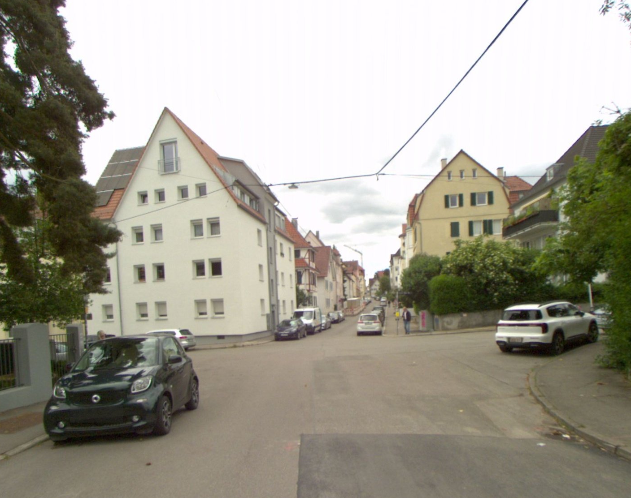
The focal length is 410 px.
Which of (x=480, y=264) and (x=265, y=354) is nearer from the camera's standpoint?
(x=265, y=354)

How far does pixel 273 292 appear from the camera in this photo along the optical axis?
1418 inches

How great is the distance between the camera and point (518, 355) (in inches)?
527

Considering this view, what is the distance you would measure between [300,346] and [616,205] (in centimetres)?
1820

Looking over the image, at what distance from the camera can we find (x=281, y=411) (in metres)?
7.33

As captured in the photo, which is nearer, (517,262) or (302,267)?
(517,262)

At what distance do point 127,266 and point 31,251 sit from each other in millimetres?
18151

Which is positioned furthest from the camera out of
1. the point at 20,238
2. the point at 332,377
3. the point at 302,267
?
the point at 302,267

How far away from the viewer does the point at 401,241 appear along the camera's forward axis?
7143 cm

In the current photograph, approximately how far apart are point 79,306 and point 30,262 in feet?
7.52

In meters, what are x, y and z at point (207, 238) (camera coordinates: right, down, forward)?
(-7.57, -0.65, 29.17)

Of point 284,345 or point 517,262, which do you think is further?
point 517,262

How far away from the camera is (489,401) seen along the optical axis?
7758mm

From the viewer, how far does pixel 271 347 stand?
77.5ft

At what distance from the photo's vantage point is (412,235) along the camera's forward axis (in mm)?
52845

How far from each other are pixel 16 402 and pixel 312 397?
240 inches

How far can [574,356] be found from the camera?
12362 millimetres

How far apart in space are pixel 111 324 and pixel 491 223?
38512 mm

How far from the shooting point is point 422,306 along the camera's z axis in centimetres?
2926

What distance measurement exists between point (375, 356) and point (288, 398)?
7591 mm

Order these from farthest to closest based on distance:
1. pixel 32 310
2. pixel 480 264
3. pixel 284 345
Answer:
pixel 480 264 > pixel 284 345 > pixel 32 310

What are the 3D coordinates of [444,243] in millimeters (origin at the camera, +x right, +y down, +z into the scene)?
(14183, -388, 46199)

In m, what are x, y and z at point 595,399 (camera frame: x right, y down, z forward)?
(5.22, 2.78, 7.25)
